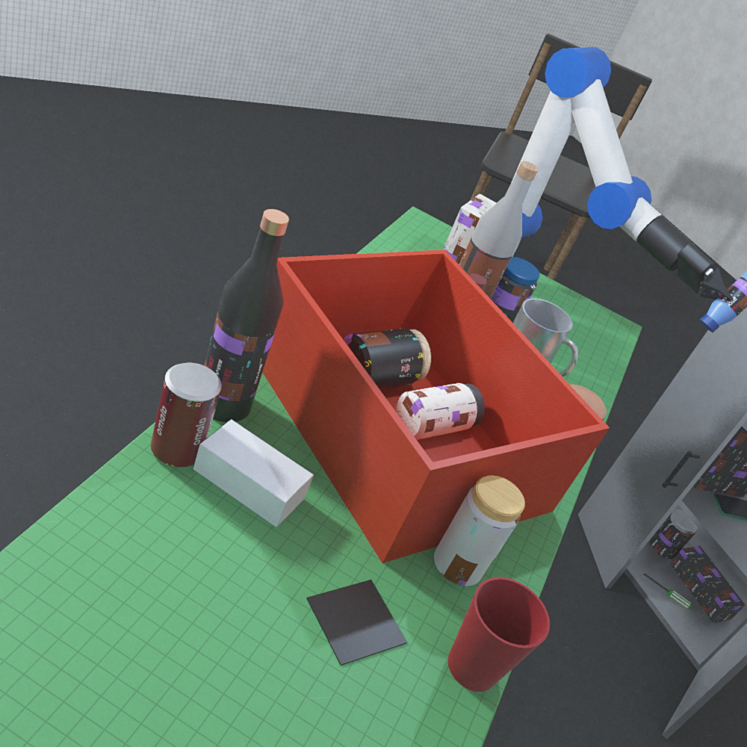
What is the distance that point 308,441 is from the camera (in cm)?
115.3

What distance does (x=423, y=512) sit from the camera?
39.47 inches

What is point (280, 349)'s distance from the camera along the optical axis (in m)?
1.19

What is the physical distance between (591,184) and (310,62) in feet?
4.95

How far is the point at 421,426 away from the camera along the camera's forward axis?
1.19 metres

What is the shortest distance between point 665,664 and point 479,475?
1.42 metres

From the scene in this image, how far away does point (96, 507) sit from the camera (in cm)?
97.1

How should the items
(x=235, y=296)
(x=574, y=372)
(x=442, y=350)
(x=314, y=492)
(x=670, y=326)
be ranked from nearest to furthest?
1. (x=235, y=296)
2. (x=314, y=492)
3. (x=442, y=350)
4. (x=574, y=372)
5. (x=670, y=326)

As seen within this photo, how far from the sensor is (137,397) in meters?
2.27

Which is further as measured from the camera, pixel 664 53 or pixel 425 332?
pixel 664 53

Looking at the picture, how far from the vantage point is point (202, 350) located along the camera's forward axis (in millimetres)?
2493

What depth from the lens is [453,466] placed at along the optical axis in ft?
3.15

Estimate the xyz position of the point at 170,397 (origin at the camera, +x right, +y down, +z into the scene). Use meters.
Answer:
(-0.235, 0.027, 0.986)

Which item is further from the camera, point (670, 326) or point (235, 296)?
point (670, 326)

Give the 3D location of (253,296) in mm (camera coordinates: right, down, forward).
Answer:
(-144, -92, 1021)

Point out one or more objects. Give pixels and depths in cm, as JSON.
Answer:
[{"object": "bottle", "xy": [247, 322], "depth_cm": 103.5}, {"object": "box", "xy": [252, 472], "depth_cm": 102.3}]

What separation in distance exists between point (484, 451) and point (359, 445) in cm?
15.8

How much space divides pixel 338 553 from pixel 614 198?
0.79m
